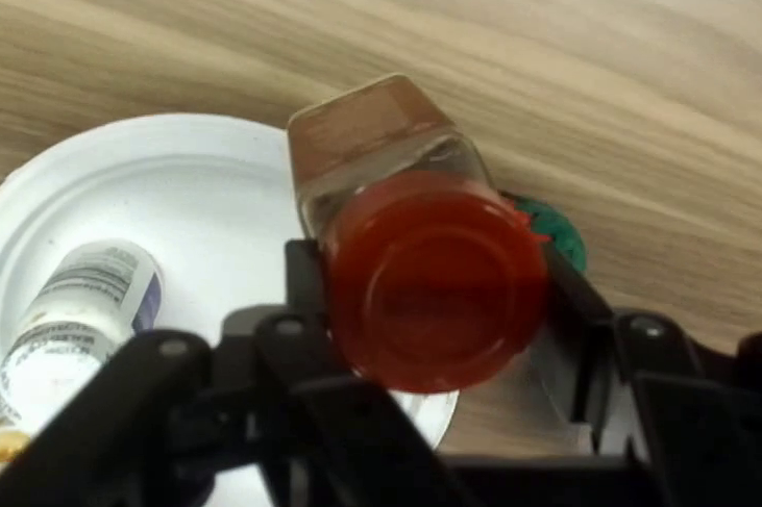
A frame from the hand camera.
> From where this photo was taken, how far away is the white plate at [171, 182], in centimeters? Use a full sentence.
From the viewpoint of this photo, the white plate at [171, 182] is 31cm away.
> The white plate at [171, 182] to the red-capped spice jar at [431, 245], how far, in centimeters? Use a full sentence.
The estimated distance from the red-capped spice jar at [431, 245] to the white plate at [171, 182] is 18cm.
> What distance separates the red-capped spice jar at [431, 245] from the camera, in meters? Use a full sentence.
From where the picture was taken, the red-capped spice jar at [431, 245] is about 0.15m away.
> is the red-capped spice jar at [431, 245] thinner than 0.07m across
Yes.
